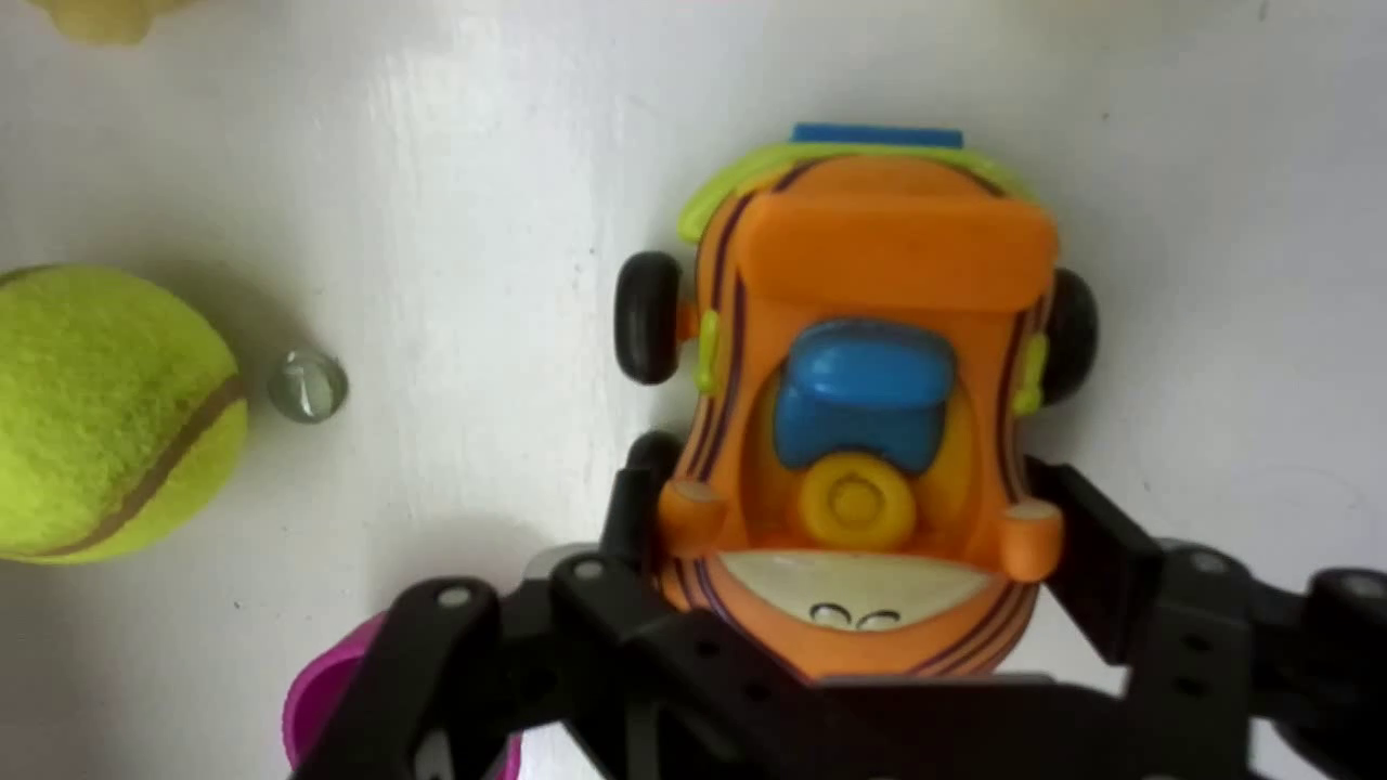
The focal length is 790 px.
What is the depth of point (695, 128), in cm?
17.4
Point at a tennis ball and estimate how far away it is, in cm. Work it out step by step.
Position in the image: (122, 397)
Edge pixels: (123, 273), (123, 553)
Size in pixels = 553 - 273 = 280 px
Actual size ≈ 5.9 cm
Depth = focal length * actual size / size in pixels = 790 * 5.9 / 280 = 16.6 cm
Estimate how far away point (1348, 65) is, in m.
0.159
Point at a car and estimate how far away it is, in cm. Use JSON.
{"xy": [889, 317], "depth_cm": 12.9}
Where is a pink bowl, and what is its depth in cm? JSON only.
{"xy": [325, 678], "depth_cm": 19.0}
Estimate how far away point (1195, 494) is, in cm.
19.0
